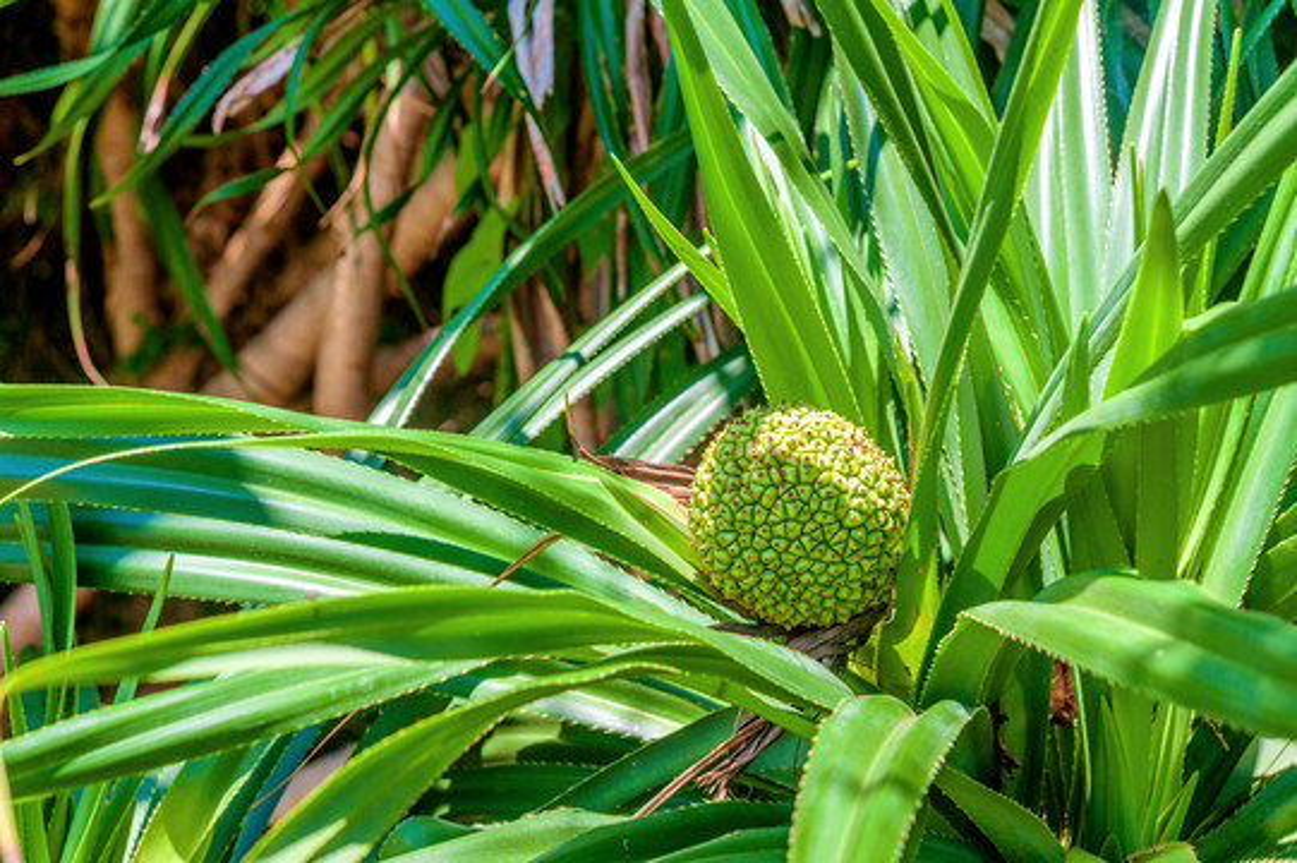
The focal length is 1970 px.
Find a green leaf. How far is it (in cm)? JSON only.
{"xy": [1149, 305], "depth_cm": 136.3}
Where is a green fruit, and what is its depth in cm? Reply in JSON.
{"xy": [799, 516], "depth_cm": 153.1}
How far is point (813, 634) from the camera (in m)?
1.588
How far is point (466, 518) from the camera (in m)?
1.677
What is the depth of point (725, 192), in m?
1.642
